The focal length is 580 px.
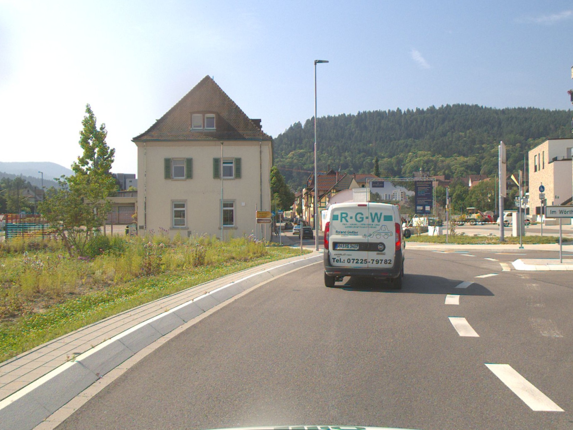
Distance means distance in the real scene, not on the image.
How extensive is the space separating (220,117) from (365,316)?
145ft

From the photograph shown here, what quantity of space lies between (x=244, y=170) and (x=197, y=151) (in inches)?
172

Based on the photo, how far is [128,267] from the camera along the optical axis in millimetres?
14151

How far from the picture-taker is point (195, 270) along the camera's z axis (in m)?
16.5

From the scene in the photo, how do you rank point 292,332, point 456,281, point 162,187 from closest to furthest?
point 292,332 < point 456,281 < point 162,187

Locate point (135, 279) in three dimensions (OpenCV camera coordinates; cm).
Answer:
(-366, 149, 1407)

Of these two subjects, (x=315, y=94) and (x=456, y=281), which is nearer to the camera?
(x=456, y=281)

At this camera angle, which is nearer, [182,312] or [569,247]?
[182,312]

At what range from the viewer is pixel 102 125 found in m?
25.8

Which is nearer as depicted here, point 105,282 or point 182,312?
point 182,312

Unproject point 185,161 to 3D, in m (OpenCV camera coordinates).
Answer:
(-8.78, -4.47, 50.25)

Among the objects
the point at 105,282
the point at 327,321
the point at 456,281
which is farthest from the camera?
the point at 456,281

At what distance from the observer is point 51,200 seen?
20.3 metres

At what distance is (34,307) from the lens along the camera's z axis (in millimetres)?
10226

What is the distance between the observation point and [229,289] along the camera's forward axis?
37.9ft

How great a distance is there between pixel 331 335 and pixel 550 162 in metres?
79.9

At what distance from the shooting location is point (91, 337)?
253 inches

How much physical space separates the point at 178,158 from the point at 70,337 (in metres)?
44.7

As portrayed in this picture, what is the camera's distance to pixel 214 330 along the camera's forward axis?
778 cm

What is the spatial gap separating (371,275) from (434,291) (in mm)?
1399

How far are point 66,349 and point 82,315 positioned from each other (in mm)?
3269

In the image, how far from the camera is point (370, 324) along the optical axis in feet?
27.4

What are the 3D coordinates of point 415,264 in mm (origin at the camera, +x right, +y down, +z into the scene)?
(4525, 1651, 20258)
